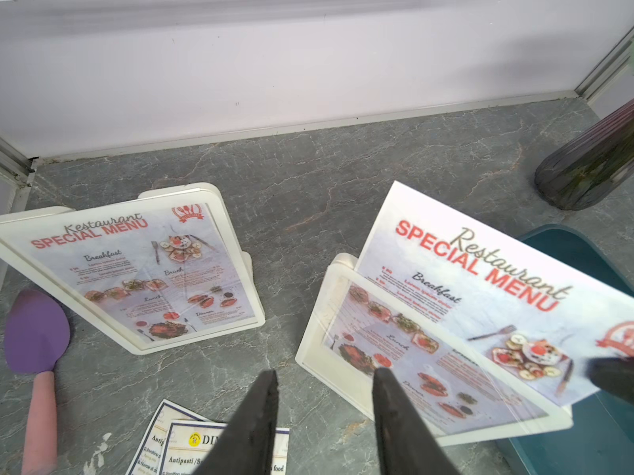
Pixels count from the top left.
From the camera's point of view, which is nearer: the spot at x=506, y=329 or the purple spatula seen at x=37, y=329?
The spot at x=506, y=329
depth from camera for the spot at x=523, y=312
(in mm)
136 millimeters
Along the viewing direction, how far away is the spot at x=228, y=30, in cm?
38.7 centimeters
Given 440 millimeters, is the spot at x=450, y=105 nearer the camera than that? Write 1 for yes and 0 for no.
0
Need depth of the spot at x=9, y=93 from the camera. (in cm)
39.8 centimeters
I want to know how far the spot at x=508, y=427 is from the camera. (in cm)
18.4 centimeters
